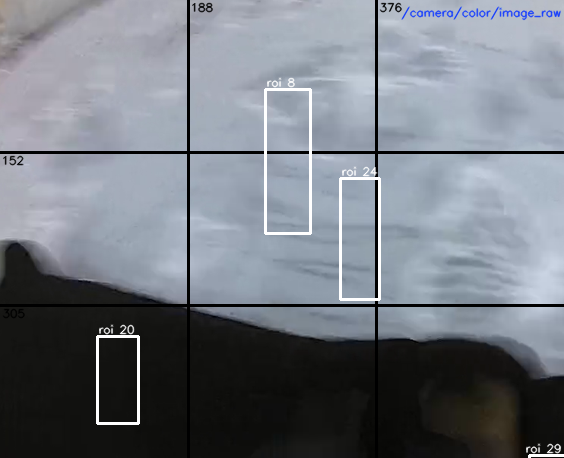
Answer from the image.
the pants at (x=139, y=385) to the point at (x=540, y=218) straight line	18.9 cm
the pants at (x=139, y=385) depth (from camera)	19.7 cm
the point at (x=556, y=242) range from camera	16.6 cm
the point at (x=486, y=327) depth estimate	16.0 cm
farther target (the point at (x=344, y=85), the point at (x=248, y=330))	the point at (x=344, y=85)
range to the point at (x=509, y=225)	18.0 cm
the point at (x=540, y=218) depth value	17.5 cm
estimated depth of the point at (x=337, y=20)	35.2 cm
